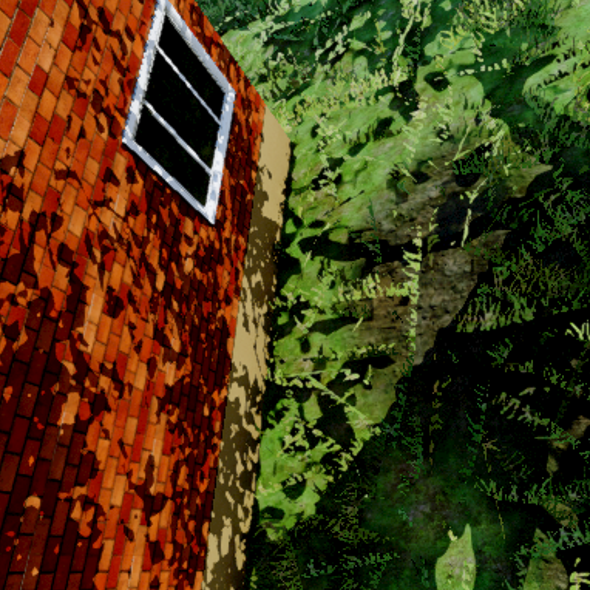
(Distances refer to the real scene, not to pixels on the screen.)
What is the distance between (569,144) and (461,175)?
3.67ft

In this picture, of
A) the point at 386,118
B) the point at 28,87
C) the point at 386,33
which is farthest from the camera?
the point at 386,33

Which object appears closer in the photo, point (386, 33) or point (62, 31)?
point (62, 31)

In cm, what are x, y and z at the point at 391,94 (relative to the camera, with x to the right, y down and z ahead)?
(133, -276, 741)

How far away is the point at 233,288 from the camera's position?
5.91m

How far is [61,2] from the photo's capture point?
4274mm

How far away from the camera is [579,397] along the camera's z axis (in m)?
4.58

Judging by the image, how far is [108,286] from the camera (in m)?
4.18

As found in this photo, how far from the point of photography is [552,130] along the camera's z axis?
5.96 meters

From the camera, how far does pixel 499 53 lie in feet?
22.4

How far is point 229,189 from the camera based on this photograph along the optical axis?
6168 millimetres

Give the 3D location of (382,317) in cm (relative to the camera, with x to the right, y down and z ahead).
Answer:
(101, 29, 588)

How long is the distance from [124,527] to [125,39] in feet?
14.7

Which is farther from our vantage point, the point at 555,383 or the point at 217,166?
the point at 217,166

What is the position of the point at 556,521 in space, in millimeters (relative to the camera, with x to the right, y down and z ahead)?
(2247, 1968, 4205)

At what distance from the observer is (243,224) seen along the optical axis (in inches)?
249

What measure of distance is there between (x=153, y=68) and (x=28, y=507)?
4314 millimetres

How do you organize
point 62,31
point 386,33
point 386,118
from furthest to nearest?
point 386,33 > point 386,118 > point 62,31

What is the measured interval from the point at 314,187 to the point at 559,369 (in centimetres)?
406

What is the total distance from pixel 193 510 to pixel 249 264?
3033 mm

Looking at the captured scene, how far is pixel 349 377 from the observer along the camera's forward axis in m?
5.53

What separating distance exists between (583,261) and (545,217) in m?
0.67

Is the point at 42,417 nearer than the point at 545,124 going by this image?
Yes
